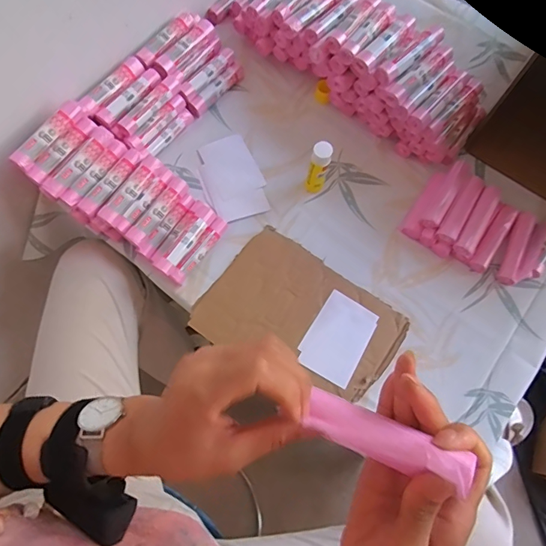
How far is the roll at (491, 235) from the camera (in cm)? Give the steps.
Endpoints: (511, 207), (474, 271)
Real size ~ 11.8 cm
Size in the image = sqrt((511 - 474)**2 + (271 - 207)**2) = 74 px
Focal length ~ 430 px
Distance from the camera = focal length * real size / size in the image = 430 * 11.8 / 74 = 68.6 cm
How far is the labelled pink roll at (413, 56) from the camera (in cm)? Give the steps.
Endpoints: (377, 80), (444, 30)
Real size ~ 12.3 cm
Size in the image = sqrt((444 - 377)**2 + (80 - 30)**2) = 84 px
Distance from the camera = focal length * real size / size in the image = 430 * 12.3 / 84 = 63.0 cm
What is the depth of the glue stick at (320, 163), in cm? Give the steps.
Endpoints: (325, 141), (312, 193)
Real size ~ 8.3 cm
Size in the image = sqrt((325 - 312)**2 + (193 - 141)**2) = 54 px
Distance from the camera = focal length * real size / size in the image = 430 * 8.3 / 54 = 66.1 cm
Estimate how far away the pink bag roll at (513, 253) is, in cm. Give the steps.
Endpoints: (527, 212), (503, 284)
Real size ~ 12.1 cm
Size in the image = sqrt((527 - 503)**2 + (284 - 212)**2) = 76 px
Distance from the camera = focal length * real size / size in the image = 430 * 12.1 / 76 = 68.5 cm
